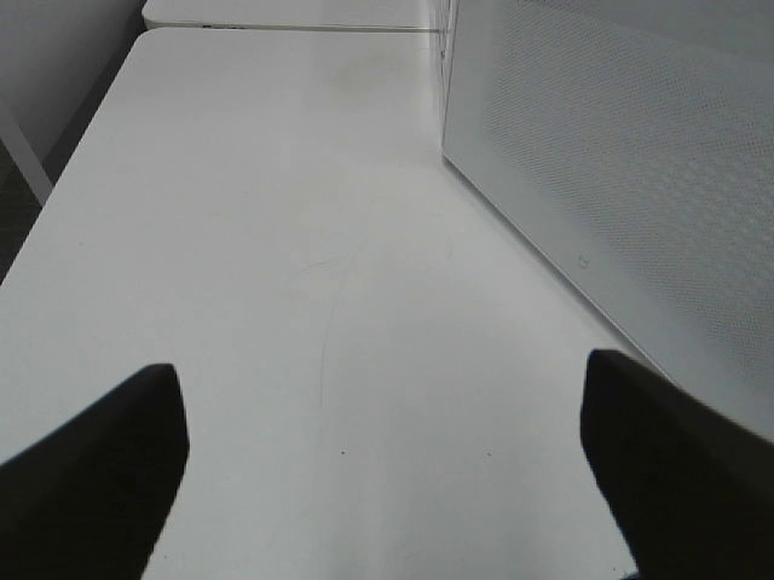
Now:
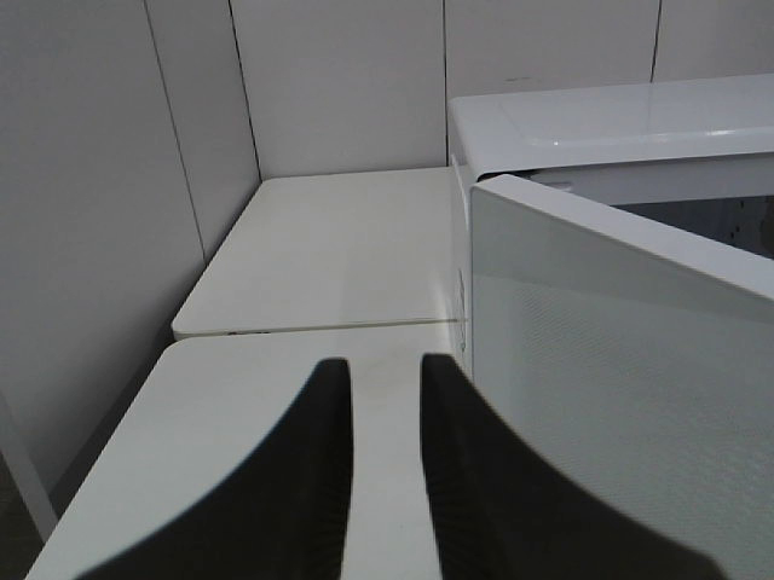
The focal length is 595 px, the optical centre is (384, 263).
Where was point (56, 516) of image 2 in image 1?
[50, 183]
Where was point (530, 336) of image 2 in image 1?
[512, 25]
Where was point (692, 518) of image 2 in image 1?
[622, 188]
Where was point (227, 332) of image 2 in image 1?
[201, 25]
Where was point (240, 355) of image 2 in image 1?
[216, 49]
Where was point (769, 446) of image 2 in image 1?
[704, 115]
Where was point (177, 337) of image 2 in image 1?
[148, 26]
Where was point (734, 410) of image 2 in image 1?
[683, 84]
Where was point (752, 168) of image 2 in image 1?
out of view
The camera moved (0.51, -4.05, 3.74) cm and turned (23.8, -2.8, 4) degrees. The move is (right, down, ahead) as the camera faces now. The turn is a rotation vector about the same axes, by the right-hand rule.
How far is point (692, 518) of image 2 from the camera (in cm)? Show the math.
Same point in image 1: (622, 188)
Lens distortion: small
Corrected for the turn = (622, 188) rotated by (-23.8, 2.8, -4) degrees = (667, 423)
Shift in y = 423 - 518 = -95 px
Pixels from centre = 423 - 263 = 160 px
Depth = (focal length * move down - pixels from centre * move ahead) / shift = (595 * (-4.05) - 160 * 3.74) / (-95) = (-2409.75 - 598.4) / (-95) = -3008.15 / (-95) = 31.7 cm
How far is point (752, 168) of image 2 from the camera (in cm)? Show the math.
Same point in image 1: out of view, so can't triangulate
Depth ~ 40.5 cm
